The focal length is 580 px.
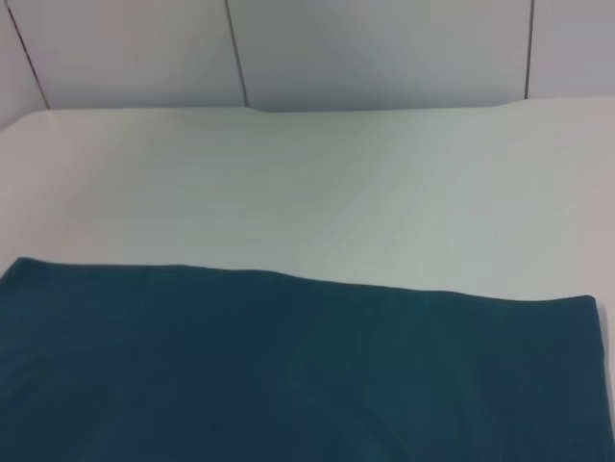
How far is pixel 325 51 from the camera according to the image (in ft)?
2.701

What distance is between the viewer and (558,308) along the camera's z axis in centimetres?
44.2

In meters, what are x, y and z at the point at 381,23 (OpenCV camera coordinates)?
(0.091, -0.279, 0.777)

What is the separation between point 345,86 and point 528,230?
40.2 cm

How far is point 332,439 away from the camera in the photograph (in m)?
0.368

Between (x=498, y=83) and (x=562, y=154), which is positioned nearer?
(x=562, y=154)

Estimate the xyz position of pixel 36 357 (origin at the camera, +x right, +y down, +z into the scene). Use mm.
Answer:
(-219, 98, 467)

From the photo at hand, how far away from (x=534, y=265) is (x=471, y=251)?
0.054 m

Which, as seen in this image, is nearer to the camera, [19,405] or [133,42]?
[19,405]

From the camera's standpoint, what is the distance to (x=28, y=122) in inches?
37.73

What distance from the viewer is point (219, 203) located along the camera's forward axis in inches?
25.58

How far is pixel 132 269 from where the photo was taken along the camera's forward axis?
1.824 feet

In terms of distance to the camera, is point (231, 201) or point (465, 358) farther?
point (231, 201)

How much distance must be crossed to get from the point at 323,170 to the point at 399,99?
211mm

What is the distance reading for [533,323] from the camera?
432 millimetres

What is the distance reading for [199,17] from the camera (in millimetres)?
850

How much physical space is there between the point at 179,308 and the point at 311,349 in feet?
0.431

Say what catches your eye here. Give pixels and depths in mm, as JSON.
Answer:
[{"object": "white table", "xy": [307, 192], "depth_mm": 646}, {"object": "pale panelled wall", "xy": [384, 48], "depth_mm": 794}]
